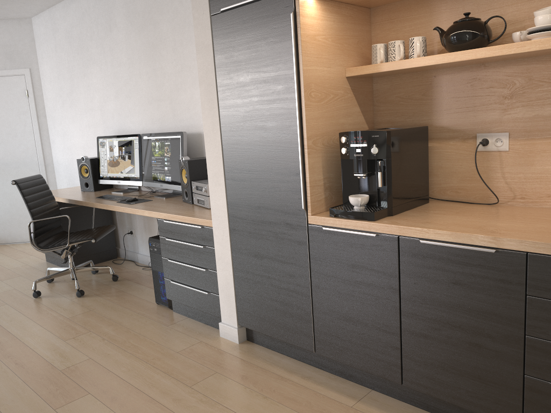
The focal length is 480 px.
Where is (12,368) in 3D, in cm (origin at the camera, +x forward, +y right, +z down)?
(280, -154, 95)

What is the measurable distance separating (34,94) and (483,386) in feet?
18.9

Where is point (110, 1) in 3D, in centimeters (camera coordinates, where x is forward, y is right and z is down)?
(436, -151, -187)

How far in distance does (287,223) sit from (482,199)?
0.97 m

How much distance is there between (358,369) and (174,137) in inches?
91.0

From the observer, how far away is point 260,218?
8.48ft

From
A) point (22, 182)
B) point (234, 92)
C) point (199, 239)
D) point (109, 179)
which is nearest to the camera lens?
point (234, 92)

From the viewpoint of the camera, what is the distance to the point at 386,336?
215 cm

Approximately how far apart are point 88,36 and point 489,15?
3.93 meters

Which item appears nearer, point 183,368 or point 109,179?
point 183,368

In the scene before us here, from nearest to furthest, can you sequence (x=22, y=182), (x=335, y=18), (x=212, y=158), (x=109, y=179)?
(x=335, y=18)
(x=212, y=158)
(x=22, y=182)
(x=109, y=179)

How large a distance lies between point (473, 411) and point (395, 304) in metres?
0.51

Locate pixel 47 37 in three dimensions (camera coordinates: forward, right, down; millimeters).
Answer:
(5402, -2580, -1916)

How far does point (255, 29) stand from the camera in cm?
237

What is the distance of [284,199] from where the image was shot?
7.99 ft

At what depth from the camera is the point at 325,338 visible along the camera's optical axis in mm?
2411

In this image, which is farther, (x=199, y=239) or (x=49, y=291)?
(x=49, y=291)

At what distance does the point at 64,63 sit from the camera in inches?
205

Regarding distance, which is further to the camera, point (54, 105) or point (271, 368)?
point (54, 105)

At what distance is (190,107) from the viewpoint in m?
3.81

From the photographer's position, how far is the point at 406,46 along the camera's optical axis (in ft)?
8.09

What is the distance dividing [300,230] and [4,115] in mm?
4978

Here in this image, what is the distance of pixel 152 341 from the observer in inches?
119
